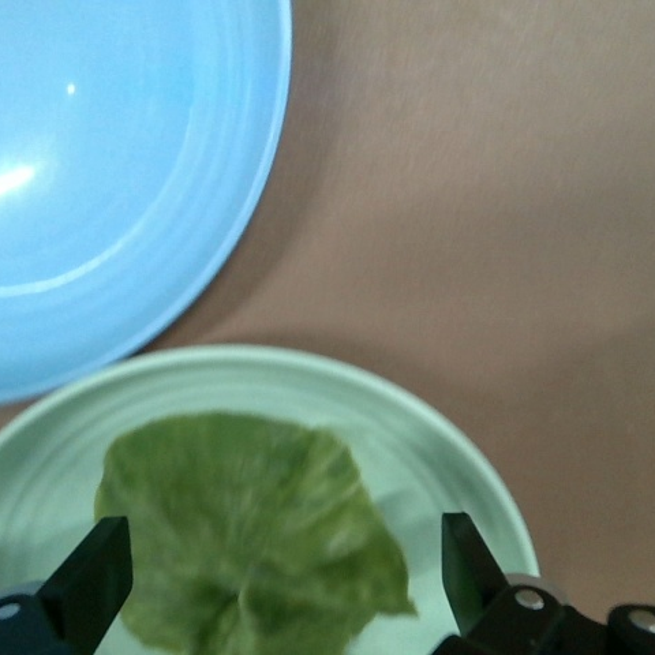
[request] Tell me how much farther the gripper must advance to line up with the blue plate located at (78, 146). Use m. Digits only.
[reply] 0.008
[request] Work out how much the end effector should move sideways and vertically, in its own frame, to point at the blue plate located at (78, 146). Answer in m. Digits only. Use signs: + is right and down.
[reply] -0.063, -0.115
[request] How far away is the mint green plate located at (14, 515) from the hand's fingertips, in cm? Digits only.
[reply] 9.2
